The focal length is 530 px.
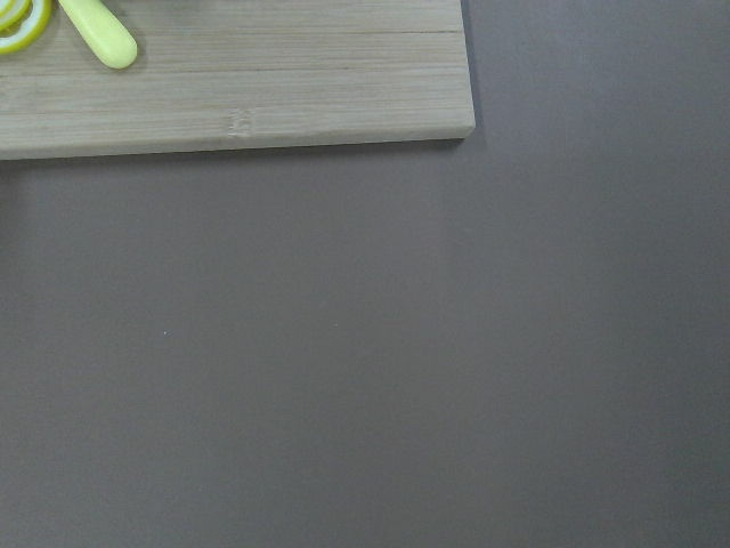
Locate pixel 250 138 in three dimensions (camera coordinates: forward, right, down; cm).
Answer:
(30.9, -6.7, -8.0)

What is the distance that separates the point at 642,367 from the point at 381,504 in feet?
0.626

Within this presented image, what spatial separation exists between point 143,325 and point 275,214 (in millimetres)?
99

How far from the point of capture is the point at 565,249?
0.347m

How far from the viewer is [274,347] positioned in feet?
1.024

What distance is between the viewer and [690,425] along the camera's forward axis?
349 mm

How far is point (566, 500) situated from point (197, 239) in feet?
0.907

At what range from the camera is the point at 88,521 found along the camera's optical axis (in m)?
0.288

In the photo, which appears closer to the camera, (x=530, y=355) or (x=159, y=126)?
(x=159, y=126)

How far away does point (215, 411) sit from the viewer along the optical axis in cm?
30.4

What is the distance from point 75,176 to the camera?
305mm

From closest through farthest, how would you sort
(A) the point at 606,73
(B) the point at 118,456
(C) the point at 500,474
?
(B) the point at 118,456 → (C) the point at 500,474 → (A) the point at 606,73

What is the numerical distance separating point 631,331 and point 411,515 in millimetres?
185

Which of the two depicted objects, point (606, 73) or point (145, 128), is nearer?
point (145, 128)

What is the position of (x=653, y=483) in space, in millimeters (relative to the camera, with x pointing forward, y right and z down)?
(340, 185, 133)

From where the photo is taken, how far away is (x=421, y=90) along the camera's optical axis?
0.327 metres

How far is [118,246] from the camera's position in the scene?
0.998 ft

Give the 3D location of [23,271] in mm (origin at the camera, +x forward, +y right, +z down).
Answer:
(295, -191, -3)

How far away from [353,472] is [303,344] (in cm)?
8.0

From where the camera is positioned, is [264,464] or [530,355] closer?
[264,464]

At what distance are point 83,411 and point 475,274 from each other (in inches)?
9.50

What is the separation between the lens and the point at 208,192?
0.315 m

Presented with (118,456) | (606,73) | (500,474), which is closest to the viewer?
(118,456)
